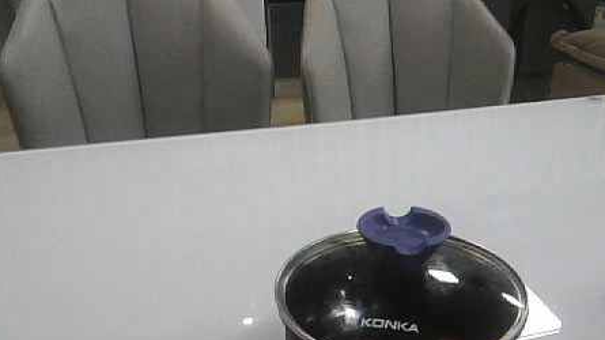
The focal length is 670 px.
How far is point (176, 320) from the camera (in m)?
0.57
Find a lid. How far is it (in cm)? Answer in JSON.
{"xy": [422, 275], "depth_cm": 43.4}
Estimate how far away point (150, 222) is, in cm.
71.6
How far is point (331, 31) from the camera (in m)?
1.36
